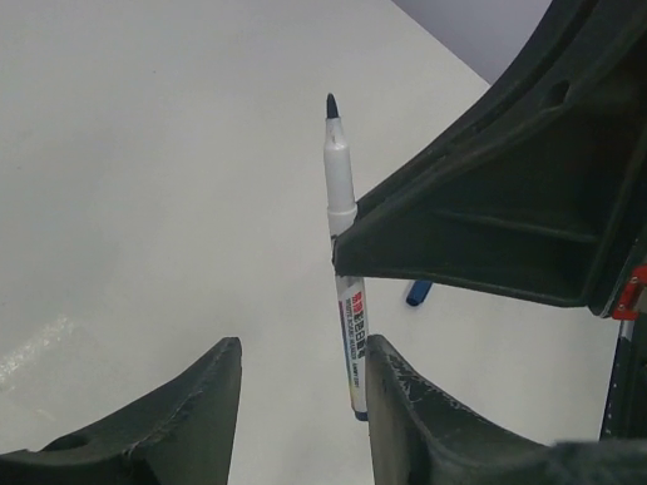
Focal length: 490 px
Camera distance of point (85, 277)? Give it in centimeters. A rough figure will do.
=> ~28 cm
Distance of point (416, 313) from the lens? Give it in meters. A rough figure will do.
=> ~0.37 m
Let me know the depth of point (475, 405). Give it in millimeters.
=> ~344 mm
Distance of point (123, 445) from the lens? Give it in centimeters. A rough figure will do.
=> ~7 cm
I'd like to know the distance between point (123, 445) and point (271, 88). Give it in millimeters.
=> ~395 mm
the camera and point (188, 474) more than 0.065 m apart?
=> yes
